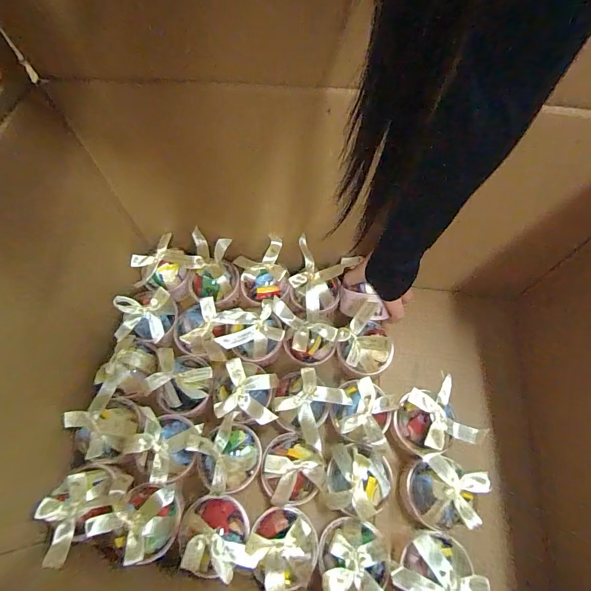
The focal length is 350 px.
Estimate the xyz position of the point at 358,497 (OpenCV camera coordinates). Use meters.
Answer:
(0.074, 0.238, 0.408)

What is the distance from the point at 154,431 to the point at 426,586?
0.353 meters

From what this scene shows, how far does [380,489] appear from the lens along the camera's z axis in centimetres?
42.4

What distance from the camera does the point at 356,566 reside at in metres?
0.375

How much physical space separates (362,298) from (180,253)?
28.4 cm

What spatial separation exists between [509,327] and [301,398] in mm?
327

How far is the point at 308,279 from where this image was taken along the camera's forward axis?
1.765 feet

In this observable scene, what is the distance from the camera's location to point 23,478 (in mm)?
397

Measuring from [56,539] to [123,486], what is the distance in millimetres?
89

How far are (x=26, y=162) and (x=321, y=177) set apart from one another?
316 mm

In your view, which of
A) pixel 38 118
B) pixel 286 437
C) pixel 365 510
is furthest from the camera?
pixel 286 437

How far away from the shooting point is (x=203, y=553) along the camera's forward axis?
38.4cm

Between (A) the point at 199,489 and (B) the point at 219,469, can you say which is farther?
(A) the point at 199,489

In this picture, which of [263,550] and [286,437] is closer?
[263,550]

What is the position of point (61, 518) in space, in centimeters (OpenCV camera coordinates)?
(-27.0, 25.8, 40.2)

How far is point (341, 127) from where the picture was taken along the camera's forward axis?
0.366 meters

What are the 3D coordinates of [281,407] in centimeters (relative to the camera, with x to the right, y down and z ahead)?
(-1.9, 15.0, 46.5)

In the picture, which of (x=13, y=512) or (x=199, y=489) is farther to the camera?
(x=199, y=489)

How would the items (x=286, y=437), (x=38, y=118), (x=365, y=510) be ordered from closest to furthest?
(x=38, y=118), (x=365, y=510), (x=286, y=437)

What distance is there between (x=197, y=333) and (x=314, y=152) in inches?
11.59

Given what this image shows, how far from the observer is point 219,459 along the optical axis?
1.387ft

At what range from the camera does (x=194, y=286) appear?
22.61 inches

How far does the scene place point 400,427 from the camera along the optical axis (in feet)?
1.550
